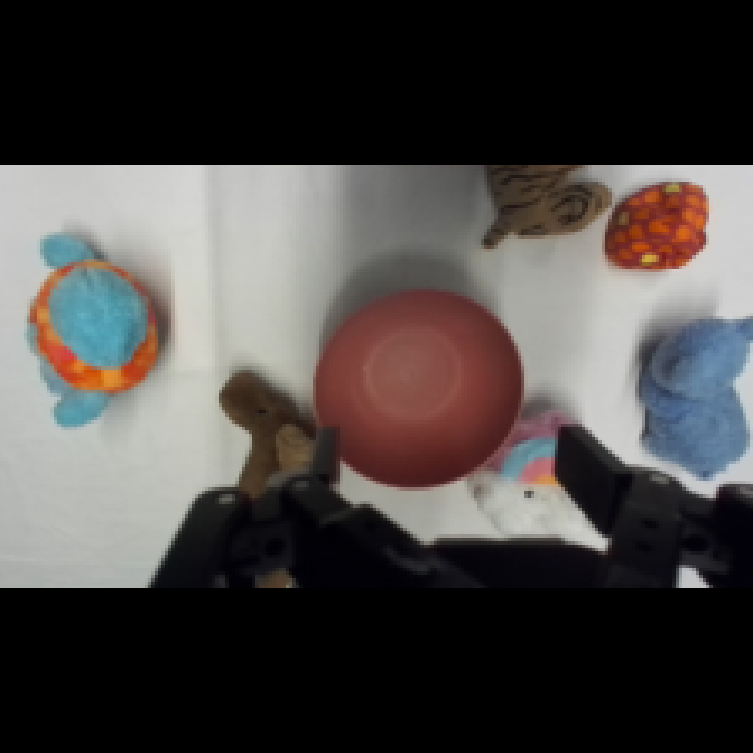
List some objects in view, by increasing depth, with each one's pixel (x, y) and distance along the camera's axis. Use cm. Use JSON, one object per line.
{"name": "brown plush toy", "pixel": [532, 200], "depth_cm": 30.2}
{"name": "red orange plush toy", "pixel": [663, 226], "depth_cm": 31.0}
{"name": "blue orange turtle plush", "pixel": [92, 327], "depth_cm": 32.1}
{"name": "brown plush toy", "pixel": [280, 445], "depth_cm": 35.8}
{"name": "blue plush toy", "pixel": [697, 418], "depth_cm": 36.4}
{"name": "red bowl", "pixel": [421, 388], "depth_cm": 39.2}

